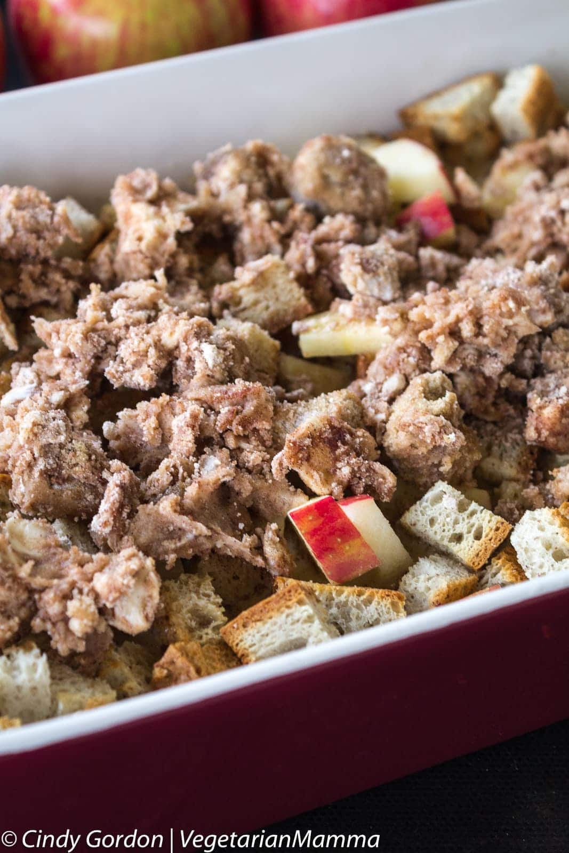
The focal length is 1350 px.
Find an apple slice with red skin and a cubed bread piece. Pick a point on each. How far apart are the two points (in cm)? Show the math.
Apple slice with red skin: at (377, 540), depth ≈ 28.8 cm
Cubed bread piece: at (351, 603), depth ≈ 27.7 cm
Gap in the image plane ≈ 1.3 cm
Depth gap = 28.8 - 27.7 = 1.1 cm
Total distance = sqrt(gap in the image plane^2 + depth gap^2) = sqrt(1.3^2 + 1.1^2) = 1.7 cm
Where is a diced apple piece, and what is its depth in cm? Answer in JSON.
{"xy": [338, 335], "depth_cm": 31.9}
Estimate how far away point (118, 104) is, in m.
0.361
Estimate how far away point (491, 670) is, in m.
0.275
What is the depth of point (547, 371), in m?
0.313
